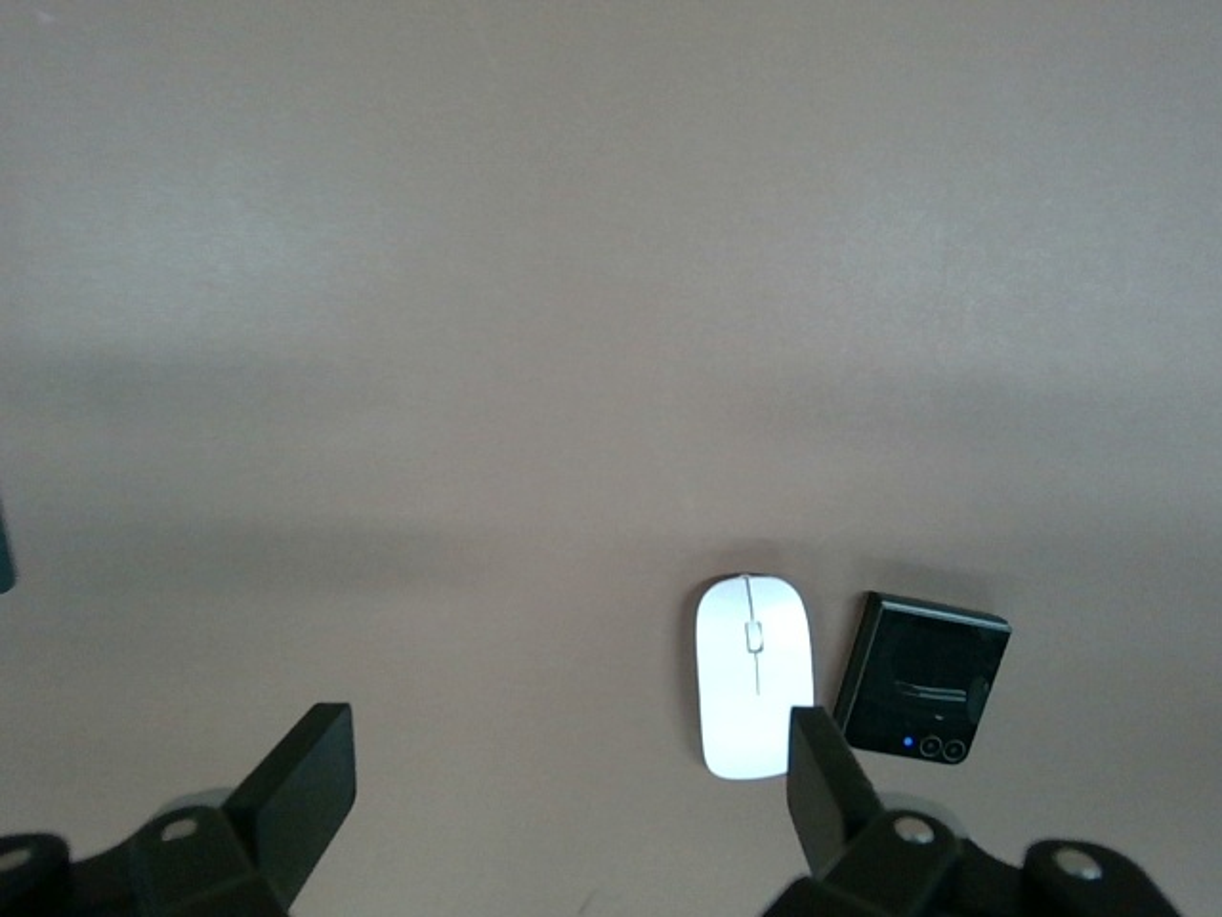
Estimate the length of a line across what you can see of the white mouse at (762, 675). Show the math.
True size ≈ 5.6 cm
Edges: (700, 679), (812, 673)
Size in pixels = √((812 - 700)² + (679 - 673)²) = 112 px
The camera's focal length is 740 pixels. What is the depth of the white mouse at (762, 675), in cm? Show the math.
Depth = focal length · true size / size in pixels = 740 · 5.6 / 112 = 37.0 cm
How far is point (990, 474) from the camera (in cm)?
37.2
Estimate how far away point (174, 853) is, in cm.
9.9
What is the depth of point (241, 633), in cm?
37.3
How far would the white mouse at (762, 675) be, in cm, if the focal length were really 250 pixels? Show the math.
Depth = focal length · true size / size in pixels = 250 · 5.6 / 112 = 12.5 cm
